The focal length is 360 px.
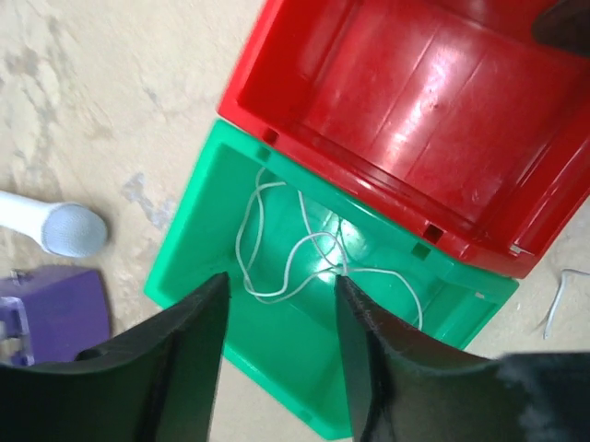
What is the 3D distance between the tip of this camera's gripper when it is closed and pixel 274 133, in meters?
0.07

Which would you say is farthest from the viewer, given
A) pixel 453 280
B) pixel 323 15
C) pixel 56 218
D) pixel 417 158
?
pixel 56 218

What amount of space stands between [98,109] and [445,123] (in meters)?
0.29

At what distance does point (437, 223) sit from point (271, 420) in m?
0.24

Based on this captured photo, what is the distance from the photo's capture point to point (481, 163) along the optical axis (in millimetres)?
213

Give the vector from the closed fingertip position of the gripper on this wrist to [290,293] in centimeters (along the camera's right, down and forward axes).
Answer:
(0.1, 2.8, 12.4)

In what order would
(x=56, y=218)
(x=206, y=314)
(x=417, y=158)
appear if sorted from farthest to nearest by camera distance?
(x=56, y=218)
(x=417, y=158)
(x=206, y=314)

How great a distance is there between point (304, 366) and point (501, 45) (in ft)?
0.74

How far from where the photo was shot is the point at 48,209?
30.4 cm

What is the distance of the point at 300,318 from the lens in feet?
0.88

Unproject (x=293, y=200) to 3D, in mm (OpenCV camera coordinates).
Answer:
(-5, -17, 260)

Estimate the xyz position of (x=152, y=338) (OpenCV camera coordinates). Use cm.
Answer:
(-3.4, 2.6, 8.2)

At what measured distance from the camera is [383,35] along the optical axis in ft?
0.73

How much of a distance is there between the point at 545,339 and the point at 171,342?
9.00 inches

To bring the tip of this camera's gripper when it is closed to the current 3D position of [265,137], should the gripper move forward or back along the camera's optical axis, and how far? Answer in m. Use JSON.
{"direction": "forward", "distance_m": 0.021}

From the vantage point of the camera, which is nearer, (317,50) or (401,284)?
(317,50)

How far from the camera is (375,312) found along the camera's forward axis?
0.10m

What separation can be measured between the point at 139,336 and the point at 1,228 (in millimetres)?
428

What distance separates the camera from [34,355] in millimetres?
292

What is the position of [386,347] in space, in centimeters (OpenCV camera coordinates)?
(1.8, 2.6, 7.6)

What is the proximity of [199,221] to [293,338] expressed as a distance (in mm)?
105

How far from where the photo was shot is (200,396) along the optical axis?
4.02 inches

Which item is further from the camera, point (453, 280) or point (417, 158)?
point (417, 158)

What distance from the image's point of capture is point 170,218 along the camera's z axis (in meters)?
0.31

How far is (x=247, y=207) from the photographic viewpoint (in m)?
0.26

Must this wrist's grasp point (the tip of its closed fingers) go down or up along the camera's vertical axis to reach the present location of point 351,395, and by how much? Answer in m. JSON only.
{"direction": "down", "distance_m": 0.027}

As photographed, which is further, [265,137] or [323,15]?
[323,15]
